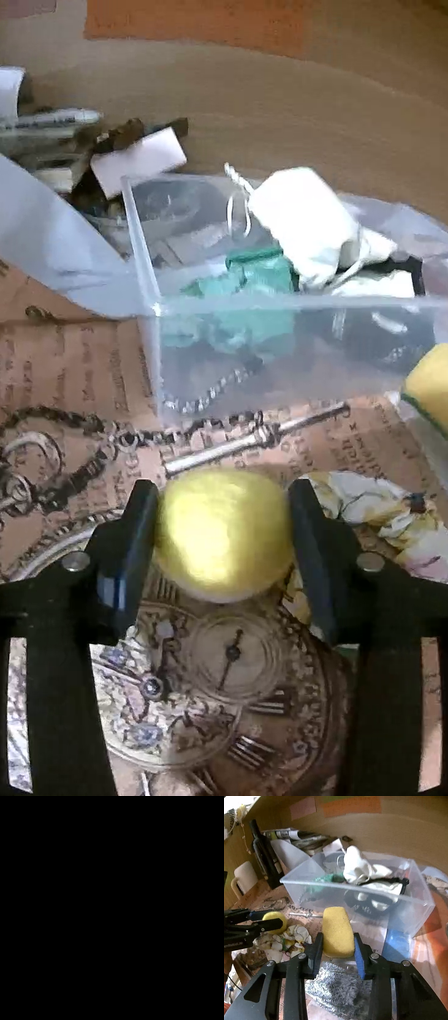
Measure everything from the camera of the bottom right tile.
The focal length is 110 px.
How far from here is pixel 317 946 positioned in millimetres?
89

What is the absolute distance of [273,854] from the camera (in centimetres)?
28.2

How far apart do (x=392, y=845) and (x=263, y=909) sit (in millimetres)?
435

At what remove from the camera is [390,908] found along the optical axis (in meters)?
0.13

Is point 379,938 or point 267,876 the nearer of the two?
point 379,938

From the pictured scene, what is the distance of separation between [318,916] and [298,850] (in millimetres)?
237

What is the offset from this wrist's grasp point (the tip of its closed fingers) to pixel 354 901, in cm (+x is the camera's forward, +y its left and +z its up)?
(1.9, -2.3, 4.7)

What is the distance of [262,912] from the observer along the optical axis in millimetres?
172

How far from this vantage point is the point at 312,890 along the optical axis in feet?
0.54

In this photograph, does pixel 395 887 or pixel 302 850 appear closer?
pixel 395 887

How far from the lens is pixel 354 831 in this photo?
292 millimetres

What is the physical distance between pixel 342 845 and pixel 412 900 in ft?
0.88

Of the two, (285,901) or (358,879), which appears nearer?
(358,879)

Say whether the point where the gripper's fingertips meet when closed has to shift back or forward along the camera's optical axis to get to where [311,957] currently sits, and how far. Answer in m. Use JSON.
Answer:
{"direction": "back", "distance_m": 0.054}

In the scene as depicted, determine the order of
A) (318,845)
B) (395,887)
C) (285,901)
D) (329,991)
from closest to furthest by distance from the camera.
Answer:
(329,991)
(395,887)
(285,901)
(318,845)

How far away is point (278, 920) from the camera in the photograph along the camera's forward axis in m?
0.15

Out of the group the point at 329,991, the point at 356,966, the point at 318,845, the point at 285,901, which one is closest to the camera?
the point at 329,991

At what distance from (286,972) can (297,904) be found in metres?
0.19

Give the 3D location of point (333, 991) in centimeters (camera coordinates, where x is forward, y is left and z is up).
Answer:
(8.5, 0.3, -8.5)

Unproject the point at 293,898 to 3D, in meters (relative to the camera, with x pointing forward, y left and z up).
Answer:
(0.213, 0.090, 0.021)

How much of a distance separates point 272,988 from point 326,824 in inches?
18.02

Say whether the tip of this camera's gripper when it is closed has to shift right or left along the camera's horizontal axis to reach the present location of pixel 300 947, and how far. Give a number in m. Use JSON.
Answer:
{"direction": "left", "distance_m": 0.054}

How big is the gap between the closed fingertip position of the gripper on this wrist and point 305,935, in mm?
58

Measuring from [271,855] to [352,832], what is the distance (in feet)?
0.94

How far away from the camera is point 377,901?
12.8cm

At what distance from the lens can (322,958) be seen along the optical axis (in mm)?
138

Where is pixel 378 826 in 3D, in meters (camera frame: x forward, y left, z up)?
(0.242, -0.132, 0.258)
